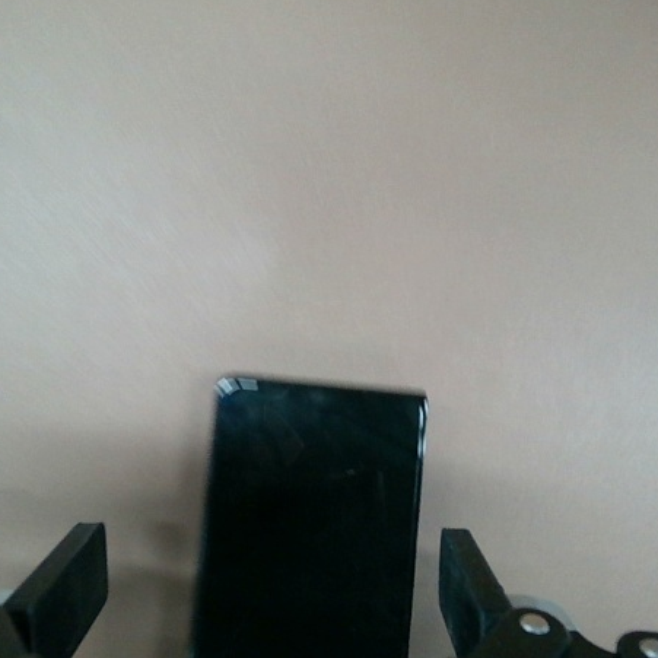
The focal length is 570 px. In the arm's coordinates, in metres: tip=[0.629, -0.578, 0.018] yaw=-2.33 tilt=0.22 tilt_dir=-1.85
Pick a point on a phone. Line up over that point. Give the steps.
Phone: at (315, 525)
Going straight down, the gripper lands at: (275, 539)
Error right in the image ≈ 0.009 m
Error up in the image ≈ 0.006 m
Image right, in the arm's axes = (cos(yaw), sin(yaw)) = (cos(-2.33), sin(-2.33)) = (-0.688, -0.725)
Image up, in the arm's axes = (-sin(yaw), cos(yaw)) = (0.725, -0.688)
Move = error right × image right + error up × image up = 0.009 × (-0.688, -0.725) + 0.006 × (0.725, -0.688) = (-0.002, -0.011) m
New position = tip + move = (0.629, -0.578) + (-0.002, -0.011) = (0.627, -0.589) m
Length of the move = √((-0.002)² + (-0.011)²) = 0.011 m
Lined up already (within 0.02 m)? 0.011 < 0.02, so yes
